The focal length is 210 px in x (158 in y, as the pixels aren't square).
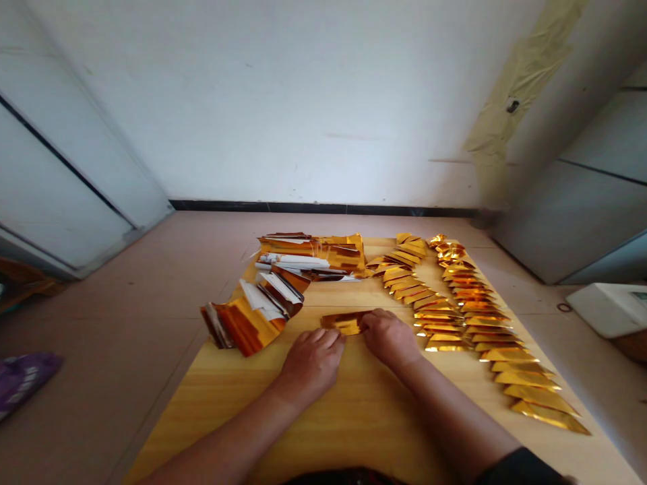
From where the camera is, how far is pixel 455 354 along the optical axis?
0.34 m

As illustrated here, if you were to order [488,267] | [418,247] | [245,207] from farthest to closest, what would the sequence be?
[245,207] → [488,267] → [418,247]

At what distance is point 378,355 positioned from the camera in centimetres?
31.0

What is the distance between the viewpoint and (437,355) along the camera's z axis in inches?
13.65

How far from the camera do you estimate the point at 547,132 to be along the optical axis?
95.9 centimetres

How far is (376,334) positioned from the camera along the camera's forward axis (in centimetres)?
32.5

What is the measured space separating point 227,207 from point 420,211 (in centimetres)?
165.9

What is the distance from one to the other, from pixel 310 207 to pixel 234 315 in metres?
1.44

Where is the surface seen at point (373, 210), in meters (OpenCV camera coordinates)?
(0.433, -0.370, 1.788)

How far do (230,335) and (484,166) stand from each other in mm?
1802

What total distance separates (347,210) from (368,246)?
46.86 inches

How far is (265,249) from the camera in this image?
601 mm

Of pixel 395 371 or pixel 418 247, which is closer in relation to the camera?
pixel 395 371

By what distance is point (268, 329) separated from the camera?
378mm

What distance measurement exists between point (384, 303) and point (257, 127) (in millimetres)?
1552

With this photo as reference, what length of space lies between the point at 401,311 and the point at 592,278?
146.3cm

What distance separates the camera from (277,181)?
154.2 cm

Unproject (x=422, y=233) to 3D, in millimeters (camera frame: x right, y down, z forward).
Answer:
(752, -93, 1525)

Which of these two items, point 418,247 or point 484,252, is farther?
point 484,252

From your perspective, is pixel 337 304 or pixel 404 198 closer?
pixel 337 304

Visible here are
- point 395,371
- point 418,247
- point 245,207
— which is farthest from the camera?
point 245,207

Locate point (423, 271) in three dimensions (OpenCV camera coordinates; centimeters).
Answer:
(25.6, 9.8, 51.2)

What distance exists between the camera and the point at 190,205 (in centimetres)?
180.0
